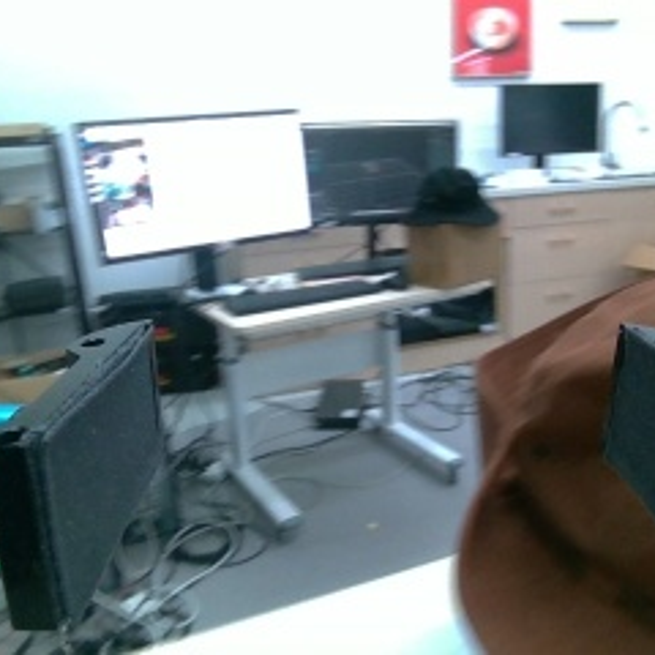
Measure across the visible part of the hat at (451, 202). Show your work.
True size ≈ 15.7 cm
Edges: (451, 167), (451, 222)
Size in the image = 222 - 167 = 55 px
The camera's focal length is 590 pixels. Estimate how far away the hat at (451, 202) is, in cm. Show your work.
Distance from the camera = focal length × true size / size in the image = 590 × 15.7 / 55 = 168.4 cm
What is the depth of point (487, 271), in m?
1.691
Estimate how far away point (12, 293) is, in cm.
259.7
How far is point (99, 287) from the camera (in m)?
2.900
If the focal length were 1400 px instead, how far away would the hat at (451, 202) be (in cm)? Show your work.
Distance from the camera = focal length × true size / size in the image = 1400 × 15.7 / 55 = 399.6 cm
